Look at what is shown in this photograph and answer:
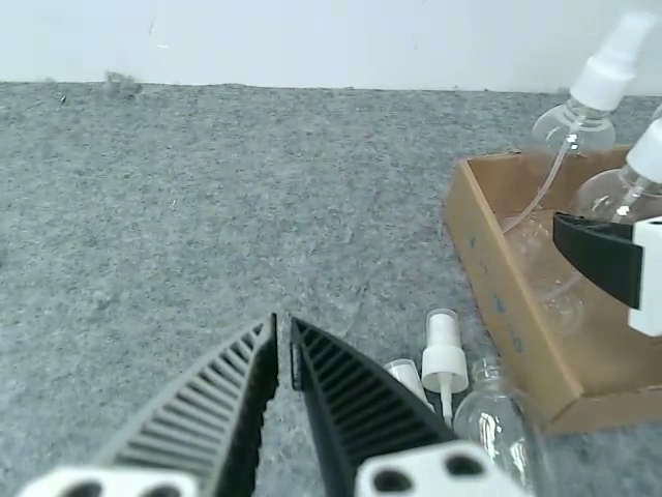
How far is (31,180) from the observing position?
427mm

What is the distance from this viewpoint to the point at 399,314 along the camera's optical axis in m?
0.350

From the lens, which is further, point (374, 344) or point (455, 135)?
point (455, 135)

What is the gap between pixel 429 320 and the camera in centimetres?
33.7

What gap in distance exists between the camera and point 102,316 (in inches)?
13.70

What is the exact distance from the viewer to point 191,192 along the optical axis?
423mm

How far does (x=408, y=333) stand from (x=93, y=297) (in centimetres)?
23.9

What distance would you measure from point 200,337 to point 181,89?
30.0 centimetres

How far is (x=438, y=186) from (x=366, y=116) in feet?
0.379

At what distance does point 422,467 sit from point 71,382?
312 mm

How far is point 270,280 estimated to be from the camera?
1.210ft

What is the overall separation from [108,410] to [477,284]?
270 mm

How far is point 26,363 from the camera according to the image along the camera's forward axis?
1.047ft

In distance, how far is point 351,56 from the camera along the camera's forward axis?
50.3cm

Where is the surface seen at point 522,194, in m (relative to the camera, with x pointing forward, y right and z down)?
(0.373, 0.154, -0.047)

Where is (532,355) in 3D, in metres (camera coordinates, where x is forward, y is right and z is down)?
(0.275, 0.119, 0.061)

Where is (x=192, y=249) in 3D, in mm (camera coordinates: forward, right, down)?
(386, -114, -3)

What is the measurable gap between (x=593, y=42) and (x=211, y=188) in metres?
0.416

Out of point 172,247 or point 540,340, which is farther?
point 172,247

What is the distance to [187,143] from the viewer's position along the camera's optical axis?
0.458m

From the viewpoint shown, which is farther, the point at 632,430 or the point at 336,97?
the point at 336,97
